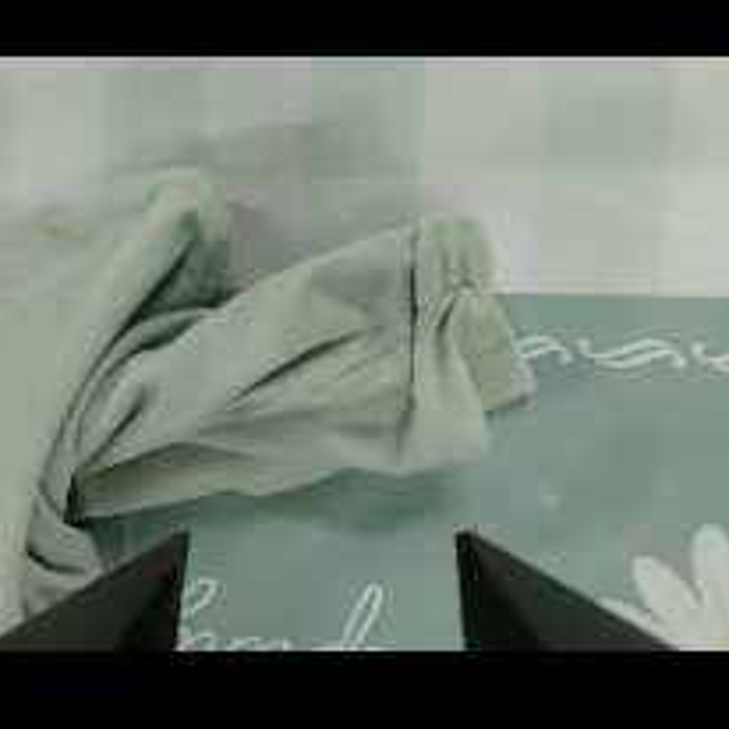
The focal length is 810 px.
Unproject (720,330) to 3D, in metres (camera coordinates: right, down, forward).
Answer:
(0.112, -0.010, 0.265)

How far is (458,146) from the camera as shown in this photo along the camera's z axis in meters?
0.28

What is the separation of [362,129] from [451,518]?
0.14m

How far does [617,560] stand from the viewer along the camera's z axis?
0.28m

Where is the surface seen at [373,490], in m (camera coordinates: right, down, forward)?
(0.003, 0.045, 0.289)

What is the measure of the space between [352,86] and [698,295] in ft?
0.44

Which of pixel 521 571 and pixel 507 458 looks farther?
pixel 507 458

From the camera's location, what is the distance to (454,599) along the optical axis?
28.6 centimetres

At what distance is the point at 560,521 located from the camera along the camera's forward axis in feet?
0.91

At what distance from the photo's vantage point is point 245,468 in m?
0.28

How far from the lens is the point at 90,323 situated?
253 millimetres

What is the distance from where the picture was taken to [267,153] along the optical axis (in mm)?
289

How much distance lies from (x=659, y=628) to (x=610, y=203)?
141 millimetres

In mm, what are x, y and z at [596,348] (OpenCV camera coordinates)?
(76, -5, 272)

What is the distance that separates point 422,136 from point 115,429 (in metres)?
0.14

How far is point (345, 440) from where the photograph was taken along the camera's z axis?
0.883 ft

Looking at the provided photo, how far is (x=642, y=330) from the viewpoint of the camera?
0.27m

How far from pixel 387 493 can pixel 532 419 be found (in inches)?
2.24

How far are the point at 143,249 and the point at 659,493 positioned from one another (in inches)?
7.31

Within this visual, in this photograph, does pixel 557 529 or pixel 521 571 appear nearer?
pixel 521 571

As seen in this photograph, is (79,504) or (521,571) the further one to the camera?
(79,504)
